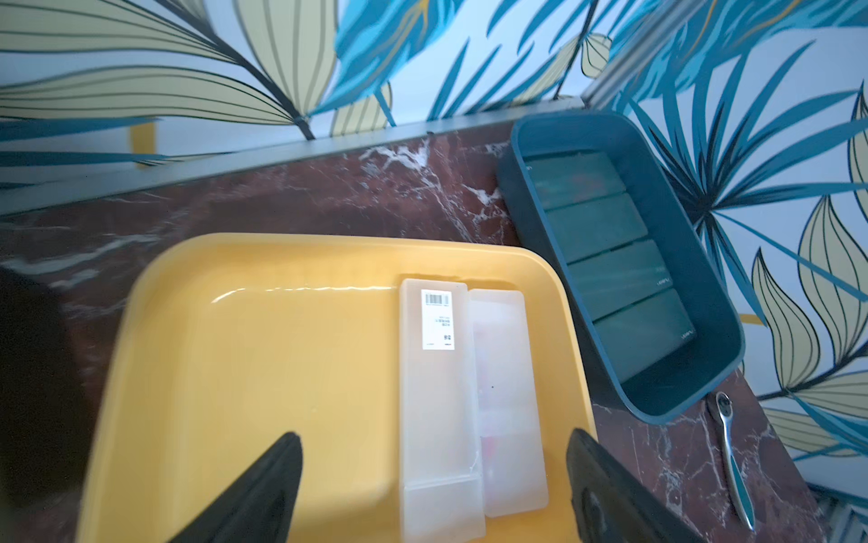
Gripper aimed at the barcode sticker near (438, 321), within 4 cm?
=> no
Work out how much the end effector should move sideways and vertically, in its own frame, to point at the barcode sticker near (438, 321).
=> 0.5 cm right, 8.6 cm down
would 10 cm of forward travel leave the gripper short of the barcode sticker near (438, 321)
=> yes
